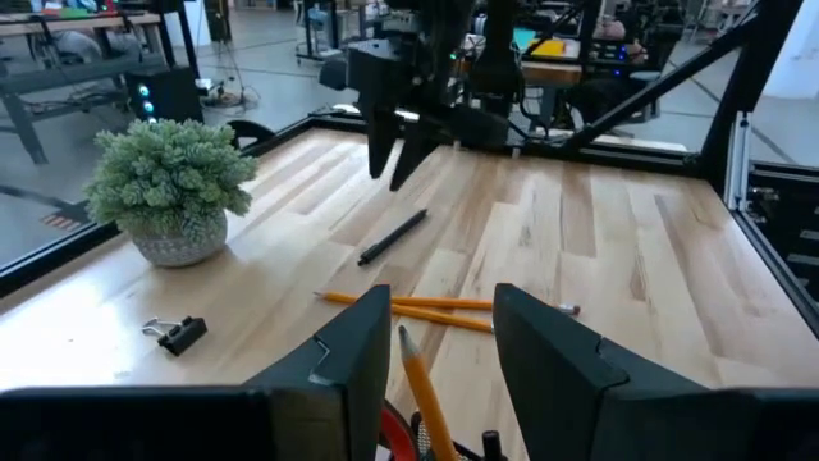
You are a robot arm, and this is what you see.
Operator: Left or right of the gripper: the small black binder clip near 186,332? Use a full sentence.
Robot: Relative to the gripper, the small black binder clip near 186,332 is on the left.
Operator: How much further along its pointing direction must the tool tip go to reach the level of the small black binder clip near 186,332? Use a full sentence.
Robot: The approach-axis offset between the TCP and the small black binder clip near 186,332 is 19.6cm.
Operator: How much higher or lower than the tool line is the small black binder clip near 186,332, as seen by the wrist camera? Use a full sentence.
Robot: In the eye-in-hand camera, the up/down gap between the gripper's aim and the small black binder clip near 186,332 is 13.8cm down.
